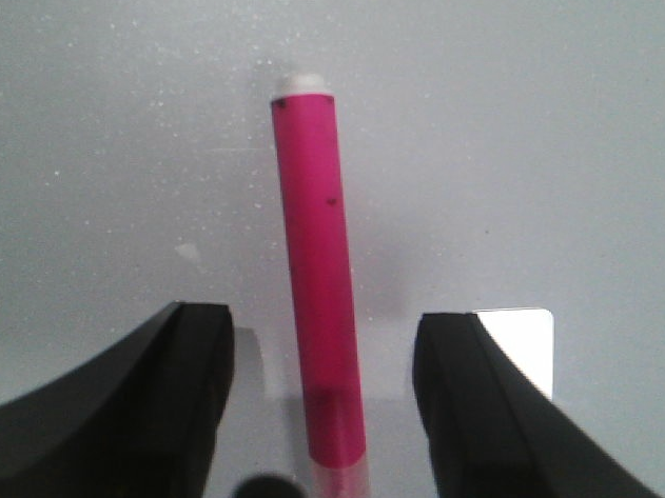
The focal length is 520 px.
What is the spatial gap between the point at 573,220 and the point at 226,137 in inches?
3.84

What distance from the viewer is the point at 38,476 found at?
55 mm

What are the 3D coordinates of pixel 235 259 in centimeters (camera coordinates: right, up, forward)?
(-2.6, -0.3, 13.8)

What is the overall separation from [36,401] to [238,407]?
82 mm

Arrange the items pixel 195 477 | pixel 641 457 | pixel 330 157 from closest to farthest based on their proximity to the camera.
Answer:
pixel 195 477, pixel 330 157, pixel 641 457

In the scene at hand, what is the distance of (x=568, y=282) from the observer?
146mm

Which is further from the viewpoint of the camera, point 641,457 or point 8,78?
point 641,457

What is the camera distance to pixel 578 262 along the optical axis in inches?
5.74

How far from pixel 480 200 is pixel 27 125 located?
4.67 inches

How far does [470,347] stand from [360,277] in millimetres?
43

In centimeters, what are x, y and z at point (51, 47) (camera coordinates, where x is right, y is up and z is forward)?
(-7.0, 5.0, 12.7)

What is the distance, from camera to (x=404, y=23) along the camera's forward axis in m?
0.133

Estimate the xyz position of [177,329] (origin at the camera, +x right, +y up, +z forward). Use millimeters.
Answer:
(-28, -14, 94)

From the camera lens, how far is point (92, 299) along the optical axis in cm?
13.7

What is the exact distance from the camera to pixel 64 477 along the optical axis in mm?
58

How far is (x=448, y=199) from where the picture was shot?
0.461 feet

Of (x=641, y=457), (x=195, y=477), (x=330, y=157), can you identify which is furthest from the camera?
(x=641, y=457)

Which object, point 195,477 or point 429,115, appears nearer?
point 195,477

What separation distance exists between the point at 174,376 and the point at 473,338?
2.37 inches

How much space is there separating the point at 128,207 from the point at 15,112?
0.036 metres

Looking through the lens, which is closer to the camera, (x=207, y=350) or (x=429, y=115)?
(x=207, y=350)

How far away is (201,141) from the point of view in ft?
0.438

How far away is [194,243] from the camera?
13.7cm
